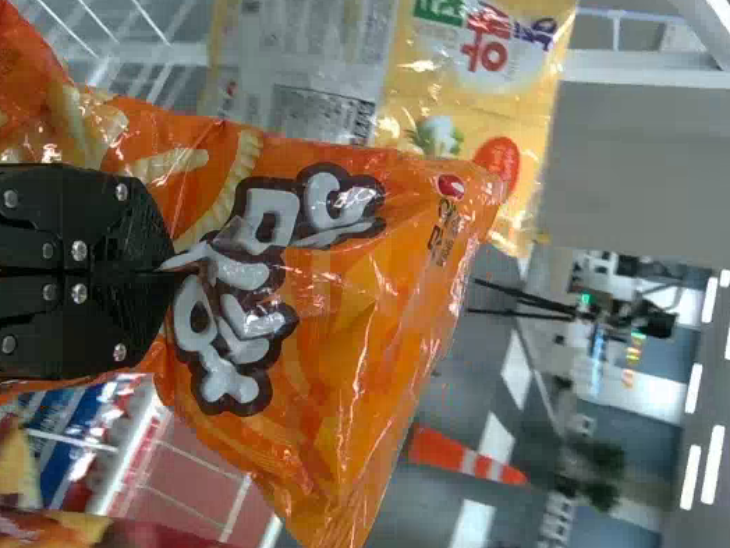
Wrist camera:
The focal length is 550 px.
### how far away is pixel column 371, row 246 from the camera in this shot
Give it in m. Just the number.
0.174

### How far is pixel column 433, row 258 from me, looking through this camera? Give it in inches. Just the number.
7.7

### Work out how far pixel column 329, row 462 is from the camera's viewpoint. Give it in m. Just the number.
0.165

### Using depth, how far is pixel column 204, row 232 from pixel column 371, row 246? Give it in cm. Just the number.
6.8

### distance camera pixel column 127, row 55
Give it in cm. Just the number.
57.2

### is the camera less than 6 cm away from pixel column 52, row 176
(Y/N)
N

